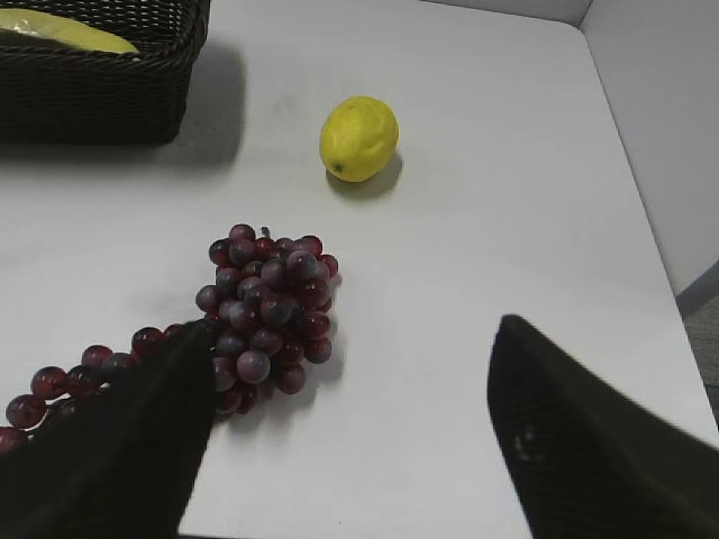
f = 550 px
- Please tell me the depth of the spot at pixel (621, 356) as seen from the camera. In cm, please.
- ~39.2 centimeters
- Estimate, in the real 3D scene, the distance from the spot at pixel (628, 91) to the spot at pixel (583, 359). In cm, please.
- ~29.8 centimeters
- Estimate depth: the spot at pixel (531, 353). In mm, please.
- ~101 millimeters
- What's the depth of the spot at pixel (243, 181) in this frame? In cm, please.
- ~44.7 centimeters
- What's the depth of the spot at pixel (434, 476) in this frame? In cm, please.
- ~32.6 centimeters
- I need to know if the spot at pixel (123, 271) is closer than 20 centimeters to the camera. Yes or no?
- no
